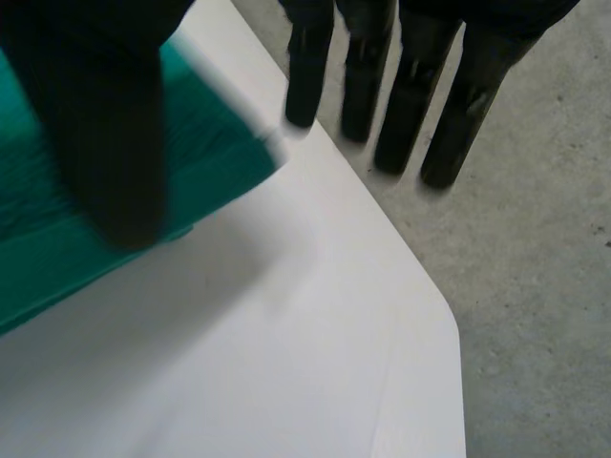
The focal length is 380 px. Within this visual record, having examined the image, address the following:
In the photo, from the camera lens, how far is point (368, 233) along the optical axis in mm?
450

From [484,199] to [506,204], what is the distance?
0.089ft

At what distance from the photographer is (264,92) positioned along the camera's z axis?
432mm

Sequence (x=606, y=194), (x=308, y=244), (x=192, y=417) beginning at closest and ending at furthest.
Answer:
1. (x=192, y=417)
2. (x=308, y=244)
3. (x=606, y=194)

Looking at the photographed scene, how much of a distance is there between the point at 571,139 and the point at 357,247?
0.290 meters

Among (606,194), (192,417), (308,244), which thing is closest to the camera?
(192,417)

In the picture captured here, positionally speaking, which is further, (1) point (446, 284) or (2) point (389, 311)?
(1) point (446, 284)

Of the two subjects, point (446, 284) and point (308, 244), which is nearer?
point (308, 244)

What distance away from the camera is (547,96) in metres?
0.433

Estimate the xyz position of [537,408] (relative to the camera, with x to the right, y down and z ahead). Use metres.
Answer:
(0.357, 0.279, 0.567)

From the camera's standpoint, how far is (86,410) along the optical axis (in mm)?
132

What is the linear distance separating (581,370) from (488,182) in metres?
0.303

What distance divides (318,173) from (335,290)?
0.162 metres

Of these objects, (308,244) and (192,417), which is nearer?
(192,417)

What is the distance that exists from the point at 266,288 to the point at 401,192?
338 mm

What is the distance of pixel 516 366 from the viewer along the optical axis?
1.824 ft

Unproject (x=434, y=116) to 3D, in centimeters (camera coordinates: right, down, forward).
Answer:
(17.0, -14.0, 48.0)

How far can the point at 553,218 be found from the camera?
473 millimetres

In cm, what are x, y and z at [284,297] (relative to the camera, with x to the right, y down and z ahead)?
(-1.2, 4.8, 25.3)

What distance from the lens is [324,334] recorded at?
0.265 meters

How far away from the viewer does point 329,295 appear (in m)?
0.301

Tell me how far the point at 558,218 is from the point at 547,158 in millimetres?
78

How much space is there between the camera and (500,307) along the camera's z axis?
535 millimetres
